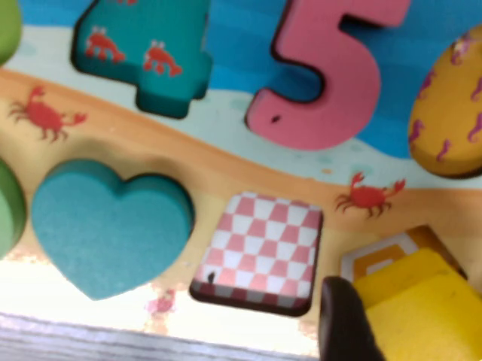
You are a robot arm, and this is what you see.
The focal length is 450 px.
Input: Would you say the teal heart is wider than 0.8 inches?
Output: yes
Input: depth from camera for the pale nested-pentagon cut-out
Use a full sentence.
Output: Relative to the camera, the pale nested-pentagon cut-out sits at a depth of 4.8 inches.
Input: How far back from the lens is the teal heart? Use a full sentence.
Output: Measured from the camera, the teal heart is 4.3 inches away.
